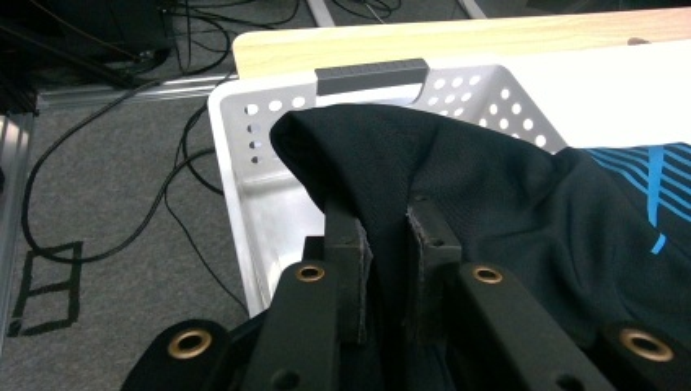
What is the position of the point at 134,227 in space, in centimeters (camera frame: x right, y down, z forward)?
(-55.6, 8.6, 93.1)

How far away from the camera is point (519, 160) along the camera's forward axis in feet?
0.450

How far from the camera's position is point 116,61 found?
112.2 centimetres

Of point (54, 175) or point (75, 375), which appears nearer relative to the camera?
point (75, 375)

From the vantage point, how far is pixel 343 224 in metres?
0.086

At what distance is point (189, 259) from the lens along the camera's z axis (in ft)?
2.986

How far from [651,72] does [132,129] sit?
122.1cm

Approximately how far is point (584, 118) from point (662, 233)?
0.907 ft

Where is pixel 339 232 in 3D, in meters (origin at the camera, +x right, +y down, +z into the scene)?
(-0.001, 0.009, 0.082)

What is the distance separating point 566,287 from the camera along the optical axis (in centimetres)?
10.2

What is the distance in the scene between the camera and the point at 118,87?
3.680 feet

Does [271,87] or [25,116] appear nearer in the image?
[271,87]

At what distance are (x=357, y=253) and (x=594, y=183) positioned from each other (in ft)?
0.365

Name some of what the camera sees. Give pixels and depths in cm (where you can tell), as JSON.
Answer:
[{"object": "black garment", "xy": [455, 188]}, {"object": "basket", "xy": [245, 155], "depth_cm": 24.4}]

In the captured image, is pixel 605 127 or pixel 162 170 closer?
pixel 605 127

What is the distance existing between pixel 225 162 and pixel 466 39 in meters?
0.382

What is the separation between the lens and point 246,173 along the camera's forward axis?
0.259m

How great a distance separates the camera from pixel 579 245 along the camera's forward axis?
4.53 inches
